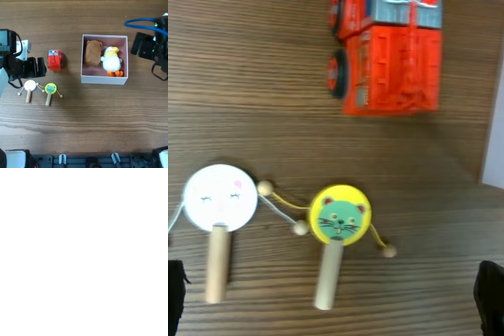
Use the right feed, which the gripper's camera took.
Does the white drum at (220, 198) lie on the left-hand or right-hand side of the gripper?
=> left
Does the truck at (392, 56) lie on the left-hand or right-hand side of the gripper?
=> right
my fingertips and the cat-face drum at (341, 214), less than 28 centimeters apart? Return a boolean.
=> true
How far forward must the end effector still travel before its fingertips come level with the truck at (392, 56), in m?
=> approx. 0.110 meters
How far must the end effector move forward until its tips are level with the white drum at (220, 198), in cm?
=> approx. 11.4 centimeters
